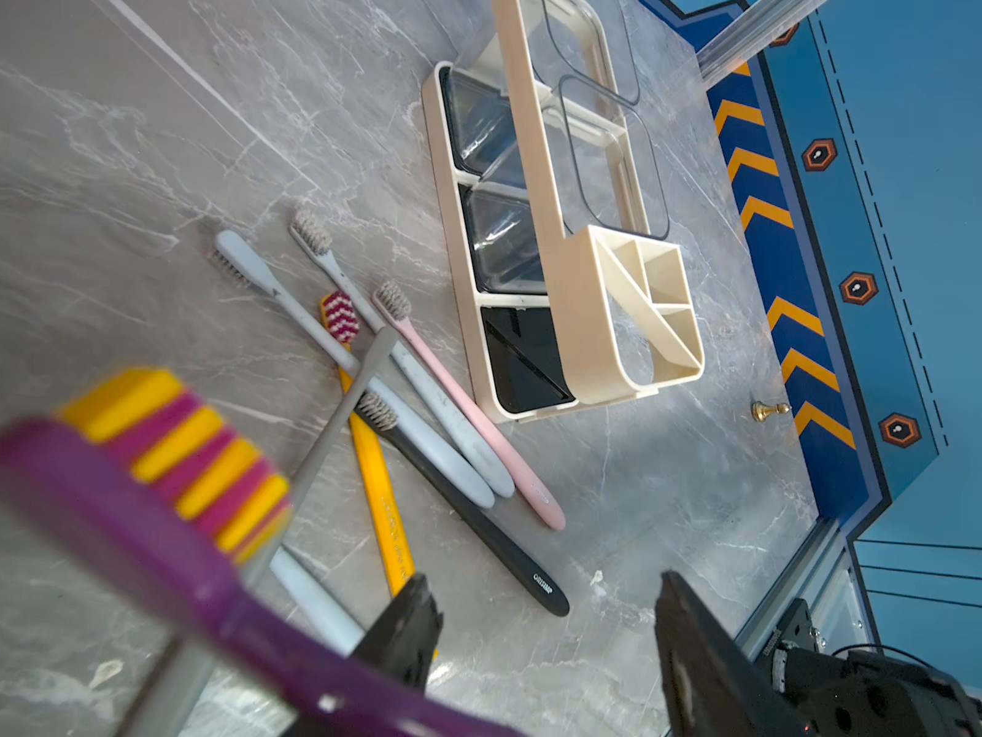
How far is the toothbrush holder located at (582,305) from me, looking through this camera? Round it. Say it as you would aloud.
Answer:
Nineteen centimetres.
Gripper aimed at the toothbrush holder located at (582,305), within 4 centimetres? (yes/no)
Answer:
Yes.
